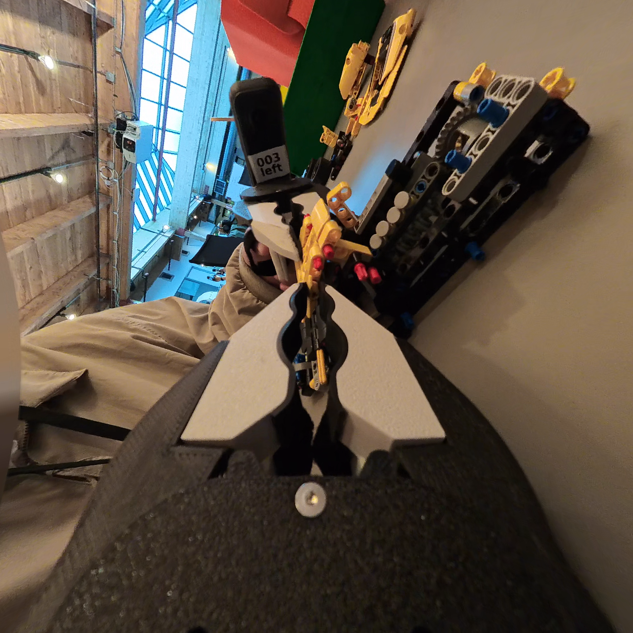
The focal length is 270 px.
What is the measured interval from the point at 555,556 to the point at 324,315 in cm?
9.8

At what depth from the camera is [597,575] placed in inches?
2.59

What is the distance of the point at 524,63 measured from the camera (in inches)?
5.20

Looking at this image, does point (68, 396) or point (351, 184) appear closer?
point (351, 184)

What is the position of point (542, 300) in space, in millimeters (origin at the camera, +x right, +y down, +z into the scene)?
(81, -6, 95)

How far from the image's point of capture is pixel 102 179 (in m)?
4.498

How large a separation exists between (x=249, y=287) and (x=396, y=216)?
0.901ft

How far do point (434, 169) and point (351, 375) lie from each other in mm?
102

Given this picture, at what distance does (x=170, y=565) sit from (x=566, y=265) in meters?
0.132

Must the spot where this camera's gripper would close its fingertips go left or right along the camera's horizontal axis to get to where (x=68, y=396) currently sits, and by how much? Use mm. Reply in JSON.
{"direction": "left", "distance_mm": 345}

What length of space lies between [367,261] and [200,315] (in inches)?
18.75

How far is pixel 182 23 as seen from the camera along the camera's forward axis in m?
4.853

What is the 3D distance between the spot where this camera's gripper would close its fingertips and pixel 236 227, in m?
4.247

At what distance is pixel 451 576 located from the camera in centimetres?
4.1

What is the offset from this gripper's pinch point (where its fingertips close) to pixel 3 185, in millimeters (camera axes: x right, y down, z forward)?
(-3584, -1484, 2892)

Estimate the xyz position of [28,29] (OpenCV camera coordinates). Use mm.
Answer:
(-3036, -3022, 2797)

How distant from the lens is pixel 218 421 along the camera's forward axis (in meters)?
0.068

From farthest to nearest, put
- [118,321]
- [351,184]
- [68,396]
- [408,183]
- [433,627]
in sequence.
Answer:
[118,321] → [68,396] → [351,184] → [408,183] → [433,627]

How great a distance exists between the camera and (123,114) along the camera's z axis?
398.4 centimetres

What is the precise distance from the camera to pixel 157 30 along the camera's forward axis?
4.629m

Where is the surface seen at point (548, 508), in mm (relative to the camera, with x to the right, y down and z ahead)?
(68, 56, 78)

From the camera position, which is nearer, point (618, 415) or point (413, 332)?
point (618, 415)

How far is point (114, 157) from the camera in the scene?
4.293 meters

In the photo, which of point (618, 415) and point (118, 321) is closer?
point (618, 415)

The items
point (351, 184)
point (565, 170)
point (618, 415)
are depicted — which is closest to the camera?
point (618, 415)

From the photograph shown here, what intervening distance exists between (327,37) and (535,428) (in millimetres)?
595

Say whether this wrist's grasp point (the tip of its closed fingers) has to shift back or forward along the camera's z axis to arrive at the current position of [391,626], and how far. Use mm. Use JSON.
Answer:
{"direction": "back", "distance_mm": 116}
